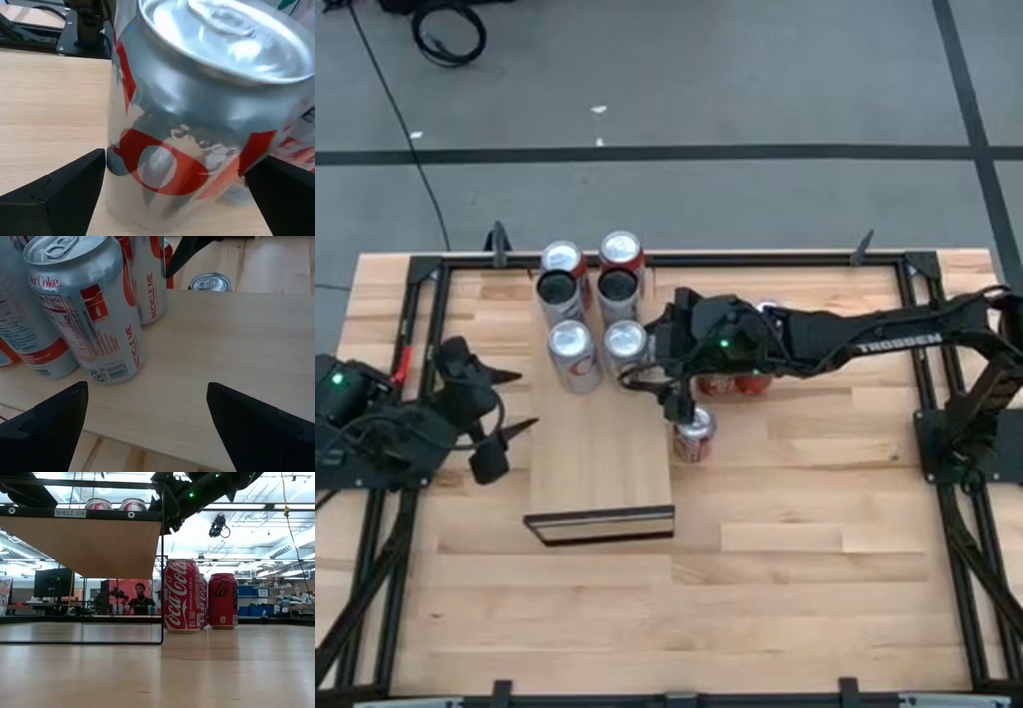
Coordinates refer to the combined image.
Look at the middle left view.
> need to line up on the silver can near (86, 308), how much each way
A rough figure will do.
Move 0.04 meters to the left and 0.04 meters up.
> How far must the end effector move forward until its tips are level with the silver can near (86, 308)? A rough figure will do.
Around 0.03 meters forward.
